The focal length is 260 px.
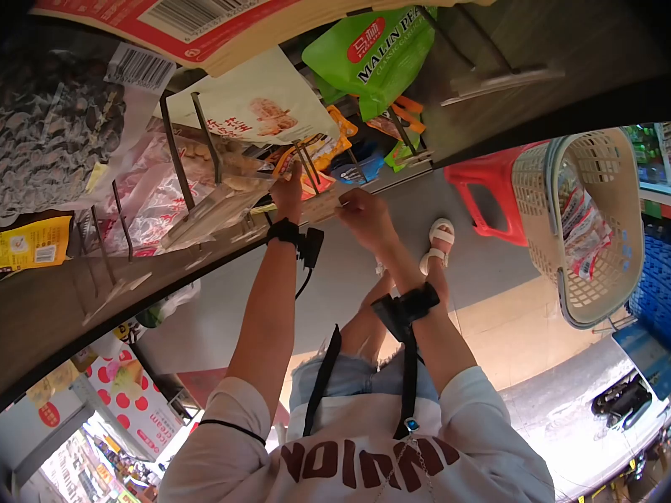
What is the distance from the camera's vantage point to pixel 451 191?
1055 millimetres

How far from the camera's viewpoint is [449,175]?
95.5 cm

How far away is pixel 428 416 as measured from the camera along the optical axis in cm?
34.9

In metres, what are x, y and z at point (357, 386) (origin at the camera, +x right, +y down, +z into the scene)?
(0.041, 0.246, 0.426)

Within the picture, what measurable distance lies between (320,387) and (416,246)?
0.751 meters

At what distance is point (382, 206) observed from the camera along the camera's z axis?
1.169 feet

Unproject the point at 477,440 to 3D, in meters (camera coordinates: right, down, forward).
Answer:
(0.152, 0.196, 0.184)

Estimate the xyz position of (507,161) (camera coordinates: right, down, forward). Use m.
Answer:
(0.443, -0.237, 0.526)

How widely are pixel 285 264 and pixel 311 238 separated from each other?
8.8 cm

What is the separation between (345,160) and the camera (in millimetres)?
700

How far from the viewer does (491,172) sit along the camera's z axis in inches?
23.44

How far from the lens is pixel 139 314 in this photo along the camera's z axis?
0.435 meters

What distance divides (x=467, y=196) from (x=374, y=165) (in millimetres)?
380

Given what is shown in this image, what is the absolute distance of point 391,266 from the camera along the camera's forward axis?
32.6 centimetres

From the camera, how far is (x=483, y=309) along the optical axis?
1.306 m

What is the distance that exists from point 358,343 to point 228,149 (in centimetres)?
49.0
